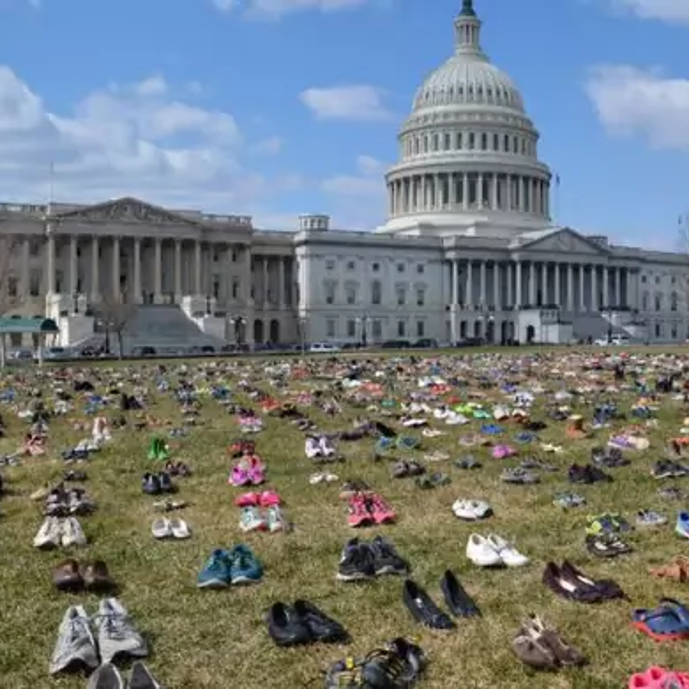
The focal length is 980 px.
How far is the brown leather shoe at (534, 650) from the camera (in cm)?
791.4
